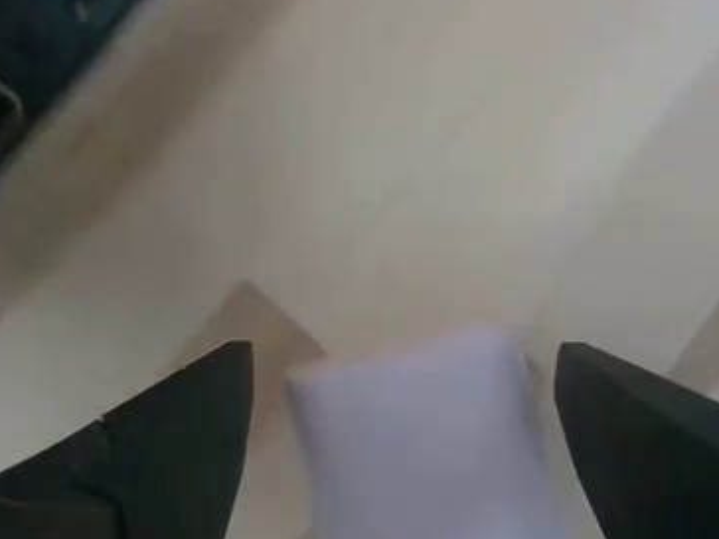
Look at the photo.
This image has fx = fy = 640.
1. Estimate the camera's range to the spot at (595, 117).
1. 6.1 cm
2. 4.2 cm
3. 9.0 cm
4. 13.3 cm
4
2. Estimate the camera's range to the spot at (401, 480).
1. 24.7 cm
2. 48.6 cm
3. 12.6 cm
3
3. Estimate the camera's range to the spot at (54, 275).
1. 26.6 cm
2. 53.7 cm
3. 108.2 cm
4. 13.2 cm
4
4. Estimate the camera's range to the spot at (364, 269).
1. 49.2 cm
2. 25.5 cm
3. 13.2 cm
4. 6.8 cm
3
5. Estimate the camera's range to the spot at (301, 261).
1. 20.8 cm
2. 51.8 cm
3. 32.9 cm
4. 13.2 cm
4
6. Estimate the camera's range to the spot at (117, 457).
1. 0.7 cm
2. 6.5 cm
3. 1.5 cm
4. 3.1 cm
2
